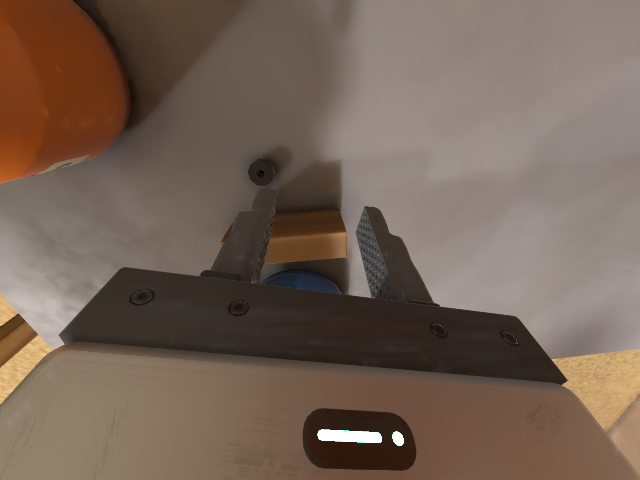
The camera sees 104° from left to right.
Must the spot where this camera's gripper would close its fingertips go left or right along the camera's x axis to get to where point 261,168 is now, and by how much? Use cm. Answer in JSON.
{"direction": "left", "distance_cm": 5.7}

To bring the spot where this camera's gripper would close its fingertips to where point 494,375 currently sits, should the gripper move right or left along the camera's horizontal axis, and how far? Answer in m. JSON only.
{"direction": "right", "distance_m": 0.041}

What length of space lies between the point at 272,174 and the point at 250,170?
0.072ft

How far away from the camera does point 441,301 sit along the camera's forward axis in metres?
0.368

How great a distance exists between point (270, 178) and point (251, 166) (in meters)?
0.021

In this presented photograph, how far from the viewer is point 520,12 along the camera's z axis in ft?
0.704

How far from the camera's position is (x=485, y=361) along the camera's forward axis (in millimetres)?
60

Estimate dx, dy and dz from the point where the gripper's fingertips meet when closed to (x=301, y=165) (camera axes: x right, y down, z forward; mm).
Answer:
(-19, -62, 114)

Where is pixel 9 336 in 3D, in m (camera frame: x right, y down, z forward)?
(-0.694, 0.216, 0.563)

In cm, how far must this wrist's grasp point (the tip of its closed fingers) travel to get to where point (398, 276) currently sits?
6.8

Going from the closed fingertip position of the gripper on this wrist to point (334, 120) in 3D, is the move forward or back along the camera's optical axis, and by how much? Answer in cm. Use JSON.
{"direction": "forward", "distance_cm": 9.5}

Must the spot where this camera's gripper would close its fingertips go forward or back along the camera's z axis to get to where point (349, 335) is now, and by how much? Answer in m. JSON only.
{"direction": "back", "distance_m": 0.093}

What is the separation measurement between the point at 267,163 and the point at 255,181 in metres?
0.022

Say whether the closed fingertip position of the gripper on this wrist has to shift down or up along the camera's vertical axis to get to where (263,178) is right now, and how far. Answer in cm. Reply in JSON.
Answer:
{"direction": "up", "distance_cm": 4.6}

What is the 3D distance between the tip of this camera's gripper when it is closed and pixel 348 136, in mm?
138

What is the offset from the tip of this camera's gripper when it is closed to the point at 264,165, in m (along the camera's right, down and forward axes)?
(-0.054, -0.057, 0.098)

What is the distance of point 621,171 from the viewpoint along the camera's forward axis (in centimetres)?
28.7

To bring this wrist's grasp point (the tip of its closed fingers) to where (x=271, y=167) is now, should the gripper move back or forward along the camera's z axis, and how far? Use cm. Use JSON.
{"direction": "forward", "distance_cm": 10.0}

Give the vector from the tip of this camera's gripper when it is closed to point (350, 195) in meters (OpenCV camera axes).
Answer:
(0.035, -0.034, 0.132)

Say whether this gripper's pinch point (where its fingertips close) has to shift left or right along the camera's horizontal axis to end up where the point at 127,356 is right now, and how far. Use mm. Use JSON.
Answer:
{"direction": "left", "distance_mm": 33}
